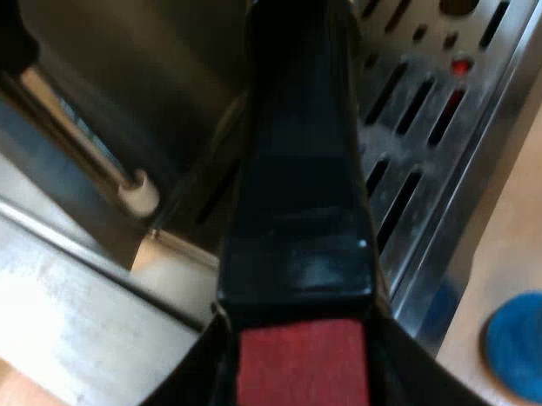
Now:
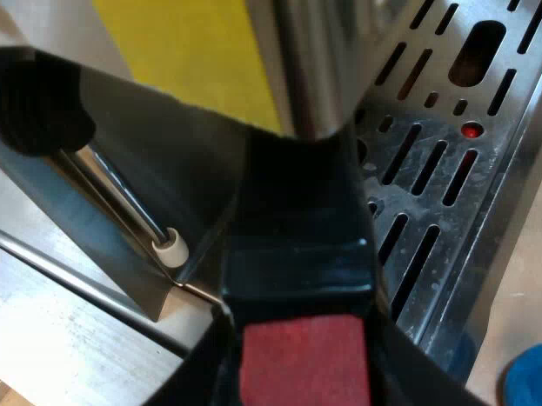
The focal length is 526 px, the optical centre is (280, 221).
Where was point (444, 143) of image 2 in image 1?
[431, 82]
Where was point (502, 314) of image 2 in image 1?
[486, 260]
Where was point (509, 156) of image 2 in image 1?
[499, 95]
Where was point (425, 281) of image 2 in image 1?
[405, 226]
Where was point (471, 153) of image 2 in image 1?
[458, 91]
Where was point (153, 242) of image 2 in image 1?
[120, 187]
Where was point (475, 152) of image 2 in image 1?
[463, 90]
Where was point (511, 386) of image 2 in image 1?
[492, 332]
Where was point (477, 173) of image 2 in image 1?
[463, 113]
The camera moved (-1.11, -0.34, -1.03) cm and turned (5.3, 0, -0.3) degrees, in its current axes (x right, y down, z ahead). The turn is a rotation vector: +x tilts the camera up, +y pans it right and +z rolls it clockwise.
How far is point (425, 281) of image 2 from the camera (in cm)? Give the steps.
Same point in image 1: (405, 226)
Lens distortion: small
Without the rotation = (405, 226) rotated by (-5.3, 0, 0.3) degrees = (405, 276)
Shift in x = 405 - 425 = -20 px
Pixels from centre = 405 - 280 = 125 px
Depth = (focal length * move right - pixels from centre * move ahead) / shift = (526 * (-1.11) - 125 * (-1.03)) / (-20) = (-583.86 - (-128.75)) / (-20) = -455.11 / (-20) = 22.8 cm
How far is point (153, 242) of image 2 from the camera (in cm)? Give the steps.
Same point in image 1: (120, 187)
Lens distortion: small
Without the rotation = (120, 187) rotated by (-5.3, 0, 0.3) degrees = (120, 235)
Shift in x = 120 - 153 = -33 px
Pixels from centre = 120 - 280 = -160 px
Depth = (focal length * move right - pixels from centre * move ahead) / shift = (526 * (-1.11) - (-160) * (-1.03)) / (-33) = (-583.86 - 164.8) / (-33) = -748.66 / (-33) = 22.7 cm
